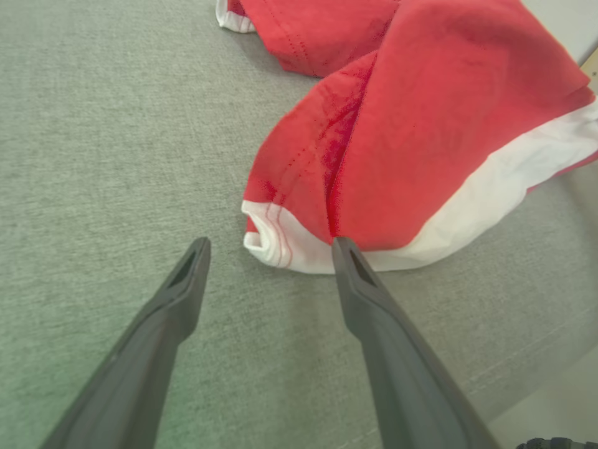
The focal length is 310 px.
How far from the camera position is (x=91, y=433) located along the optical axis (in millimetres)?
47

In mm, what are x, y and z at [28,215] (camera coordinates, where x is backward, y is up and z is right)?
(-100, 4, -99)

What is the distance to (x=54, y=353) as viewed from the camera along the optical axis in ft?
0.28

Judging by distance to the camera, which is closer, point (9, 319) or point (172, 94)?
point (9, 319)

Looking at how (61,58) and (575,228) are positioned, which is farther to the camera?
(575,228)

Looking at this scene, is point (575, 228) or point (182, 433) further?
point (575, 228)

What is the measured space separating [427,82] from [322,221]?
0.285ft

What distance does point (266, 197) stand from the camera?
0.400 feet

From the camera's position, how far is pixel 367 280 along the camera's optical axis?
9.2 centimetres

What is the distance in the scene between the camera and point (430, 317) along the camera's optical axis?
14.0cm

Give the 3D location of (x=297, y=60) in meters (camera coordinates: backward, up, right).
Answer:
(-0.181, 0.096, -0.001)

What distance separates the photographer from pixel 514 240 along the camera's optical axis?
0.588 ft

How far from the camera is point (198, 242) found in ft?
0.33

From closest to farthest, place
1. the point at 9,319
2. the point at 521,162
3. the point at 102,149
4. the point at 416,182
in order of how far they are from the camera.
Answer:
the point at 9,319 < the point at 102,149 < the point at 416,182 < the point at 521,162

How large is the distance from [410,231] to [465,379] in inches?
2.68

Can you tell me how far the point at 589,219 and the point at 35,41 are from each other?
35.8cm

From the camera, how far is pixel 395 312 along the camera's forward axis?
0.08m

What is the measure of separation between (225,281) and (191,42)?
15.6cm

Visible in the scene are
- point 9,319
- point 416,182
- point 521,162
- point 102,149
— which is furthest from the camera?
point 521,162

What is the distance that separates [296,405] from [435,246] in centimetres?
9.5

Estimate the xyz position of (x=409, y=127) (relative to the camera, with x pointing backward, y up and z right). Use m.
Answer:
(-0.142, 0.043, 0.049)

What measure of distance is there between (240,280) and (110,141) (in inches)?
3.31

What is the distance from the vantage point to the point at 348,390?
0.11 meters
